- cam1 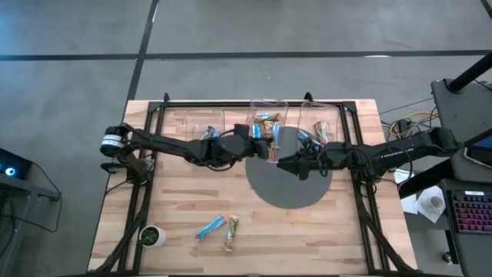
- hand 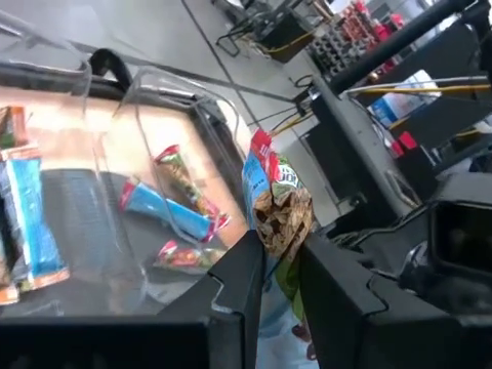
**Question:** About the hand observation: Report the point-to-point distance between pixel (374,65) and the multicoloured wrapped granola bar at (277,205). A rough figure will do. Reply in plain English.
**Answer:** The estimated distance from the multicoloured wrapped granola bar at (277,205) to pixel (374,65) is 729 mm.

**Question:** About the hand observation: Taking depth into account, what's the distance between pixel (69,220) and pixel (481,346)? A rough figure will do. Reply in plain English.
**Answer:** Pixel (481,346) lies at a distance from pixel (69,220) of about 347 mm.

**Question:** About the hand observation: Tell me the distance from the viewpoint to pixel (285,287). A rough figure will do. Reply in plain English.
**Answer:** Relative to the camera, pixel (285,287) sits at a depth of 101 mm.

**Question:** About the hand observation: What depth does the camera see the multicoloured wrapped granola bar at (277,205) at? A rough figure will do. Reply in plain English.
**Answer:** The picture puts the multicoloured wrapped granola bar at (277,205) at a depth of 98 mm.

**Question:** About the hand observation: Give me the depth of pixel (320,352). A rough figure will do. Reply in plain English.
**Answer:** From where the picture was taken, pixel (320,352) is about 80 mm away.

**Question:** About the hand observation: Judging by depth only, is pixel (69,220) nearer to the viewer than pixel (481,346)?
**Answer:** no

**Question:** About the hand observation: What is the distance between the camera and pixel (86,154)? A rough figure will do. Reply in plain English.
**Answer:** The camera sees pixel (86,154) at a depth of 380 mm.

